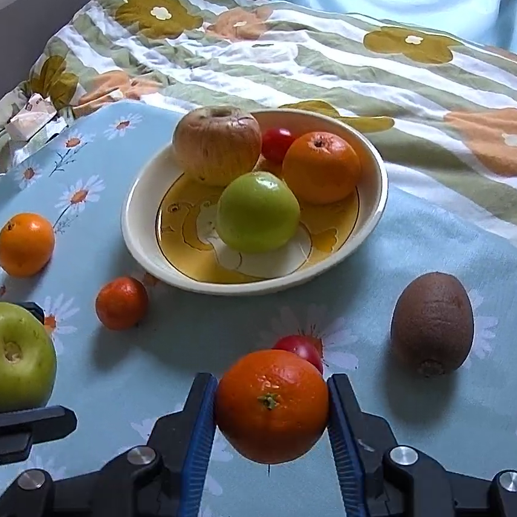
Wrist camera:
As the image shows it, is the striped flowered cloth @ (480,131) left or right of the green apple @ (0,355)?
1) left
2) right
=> 2)
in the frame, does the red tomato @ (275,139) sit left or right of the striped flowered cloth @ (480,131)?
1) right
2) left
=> 2)
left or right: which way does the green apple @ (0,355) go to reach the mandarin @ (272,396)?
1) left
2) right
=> 2)
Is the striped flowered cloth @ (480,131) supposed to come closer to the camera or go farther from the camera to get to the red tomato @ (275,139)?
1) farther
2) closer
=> 2)
